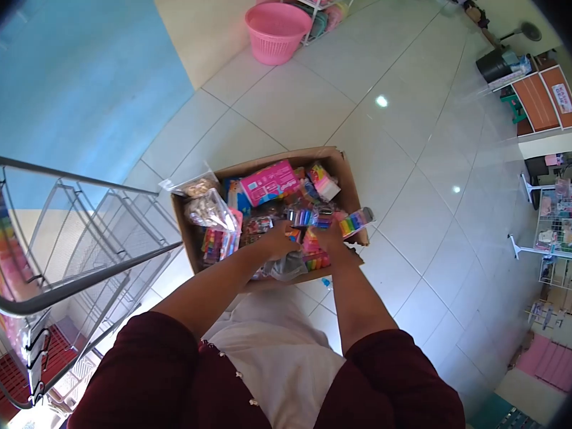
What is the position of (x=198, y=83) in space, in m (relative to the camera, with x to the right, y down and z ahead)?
(-0.366, -0.565, 0.767)

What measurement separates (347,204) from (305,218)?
0.504 ft

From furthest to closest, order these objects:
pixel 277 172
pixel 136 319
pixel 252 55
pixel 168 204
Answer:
pixel 252 55
pixel 168 204
pixel 277 172
pixel 136 319

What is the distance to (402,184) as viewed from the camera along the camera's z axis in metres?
0.900

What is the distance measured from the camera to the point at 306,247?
2.306ft

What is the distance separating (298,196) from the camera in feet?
2.270

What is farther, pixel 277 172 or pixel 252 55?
pixel 252 55

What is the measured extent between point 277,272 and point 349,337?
8.89 inches

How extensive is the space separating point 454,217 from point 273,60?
122.5cm

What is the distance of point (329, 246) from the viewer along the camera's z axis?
1.788ft

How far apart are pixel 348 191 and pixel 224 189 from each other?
0.402m

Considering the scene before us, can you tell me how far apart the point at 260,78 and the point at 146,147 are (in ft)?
1.858

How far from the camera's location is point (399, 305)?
916 mm

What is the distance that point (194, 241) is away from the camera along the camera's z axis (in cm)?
66.1

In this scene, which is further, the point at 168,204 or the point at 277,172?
the point at 168,204

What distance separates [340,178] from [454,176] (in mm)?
861

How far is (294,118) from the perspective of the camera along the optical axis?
0.849 metres

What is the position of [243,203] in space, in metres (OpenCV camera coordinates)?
(-0.134, -0.034, 0.690)

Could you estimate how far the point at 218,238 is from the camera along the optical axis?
663mm

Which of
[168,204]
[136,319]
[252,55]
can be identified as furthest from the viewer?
[252,55]

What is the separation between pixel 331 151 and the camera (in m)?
0.680

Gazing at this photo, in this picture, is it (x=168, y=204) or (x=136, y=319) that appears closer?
(x=136, y=319)

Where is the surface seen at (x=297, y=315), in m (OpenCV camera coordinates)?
(0.036, 0.291, 0.590)
